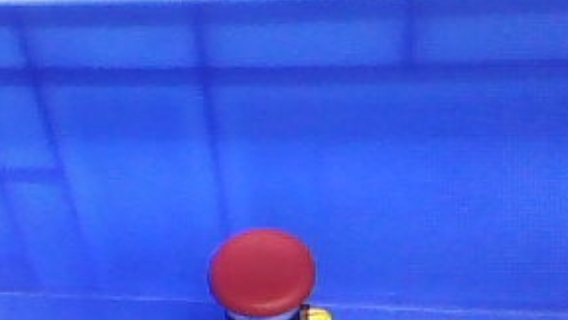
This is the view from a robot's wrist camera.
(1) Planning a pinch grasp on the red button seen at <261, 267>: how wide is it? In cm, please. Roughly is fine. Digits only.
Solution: 4
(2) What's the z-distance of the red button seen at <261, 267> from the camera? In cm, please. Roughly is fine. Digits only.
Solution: 33
